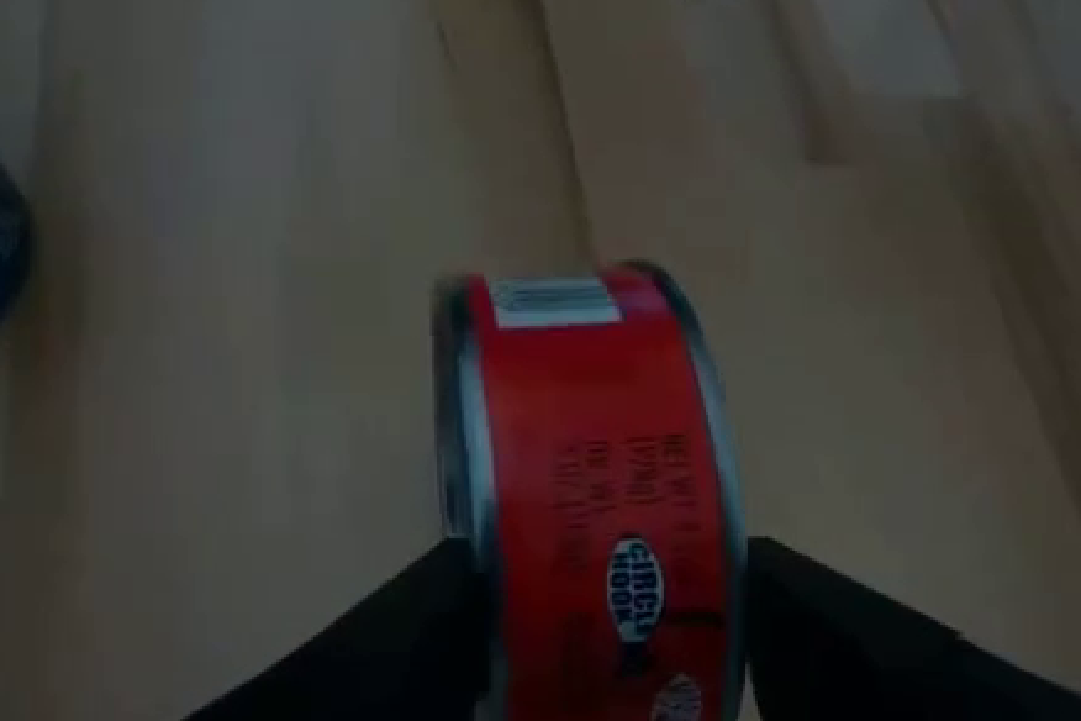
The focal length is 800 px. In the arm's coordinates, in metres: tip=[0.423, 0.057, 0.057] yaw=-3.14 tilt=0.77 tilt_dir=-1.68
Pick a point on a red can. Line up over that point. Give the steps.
Red can: pixel (591, 502)
Where the gripper would land: (612, 566)
Error right in the image ≈ -0.006 m
Error up in the image ≈ 0.002 m
Image right, in the arm's axes = (cos(yaw), sin(yaw)) = (cos(-3.14), sin(-3.14)) = (-1.000, -0.002)
Image up, in the arm's axes = (-sin(yaw), cos(yaw)) = (0.002, -1.000)
Move = error right × image right + error up × image up = -0.006 × (-1.000, -0.002) + 0.002 × (0.002, -1.000) = (0.006, -0.002) m
Target = tip + move = (0.423, 0.057) + (0.006, -0.002) = (0.429, 0.055) m
Distance to move = √(0.006² + (-0.002)²) = 0.006 m
Already lined up (within 0.02 m)? 0.006 < 0.02, so yes
